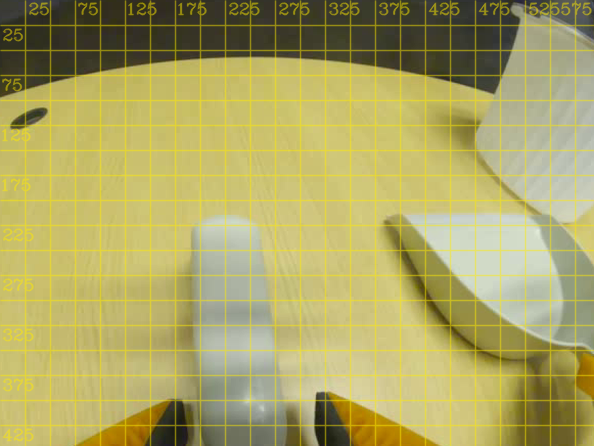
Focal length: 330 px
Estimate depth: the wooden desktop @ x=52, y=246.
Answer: 18.1 cm
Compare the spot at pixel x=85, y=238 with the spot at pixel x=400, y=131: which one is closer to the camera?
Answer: the spot at pixel x=85, y=238
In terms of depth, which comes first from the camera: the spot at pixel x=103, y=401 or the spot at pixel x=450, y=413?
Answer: the spot at pixel x=103, y=401
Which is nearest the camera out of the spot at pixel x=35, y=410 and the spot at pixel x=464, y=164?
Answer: the spot at pixel x=35, y=410
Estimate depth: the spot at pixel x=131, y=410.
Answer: 12.6 cm
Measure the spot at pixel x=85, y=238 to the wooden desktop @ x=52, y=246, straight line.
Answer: 2.7 cm
